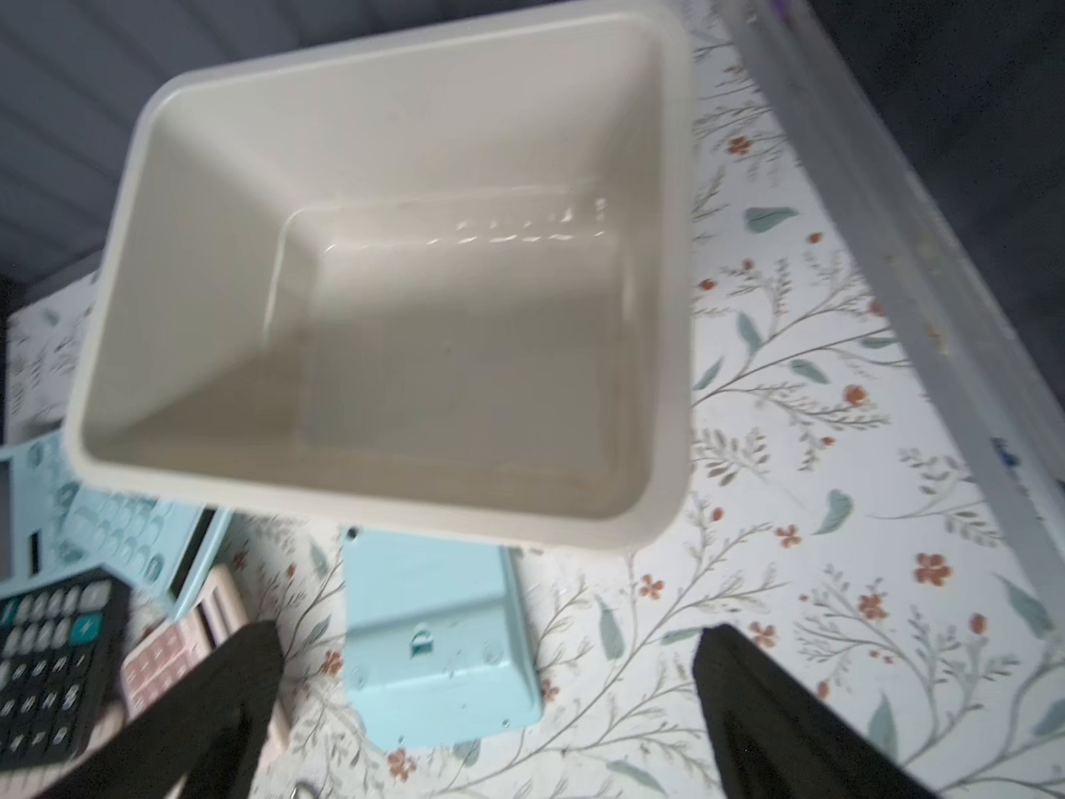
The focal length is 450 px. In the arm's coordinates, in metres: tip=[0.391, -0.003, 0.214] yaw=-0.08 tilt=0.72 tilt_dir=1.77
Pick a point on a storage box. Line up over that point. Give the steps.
Storage box: pixel (389, 334)
Going straight down, the gripper lands at: (570, 550)
Gap right in the picture: about -0.132 m
Gap up in the picture: about 0.144 m
Picture right, in the arm's axes = (cos(yaw), sin(yaw)) = (cos(-0.08), sin(-0.08)) = (0.997, -0.080)
Picture up, in the arm's axes = (-sin(yaw), cos(yaw)) = (0.080, 0.997)
Move = gap right * picture right + gap up * picture up = -0.132 * (0.997, -0.080) + 0.144 * (0.080, 0.997) = (-0.120, 0.154) m
Target = tip + move = (0.391, -0.003) + (-0.120, 0.154) = (0.271, 0.151) m
Length of the move = sqrt((-0.120)^2 + 0.154^2) = 0.195 m
Lined up before moving (within 0.02 m)? 0.195 >= 0.02, so no
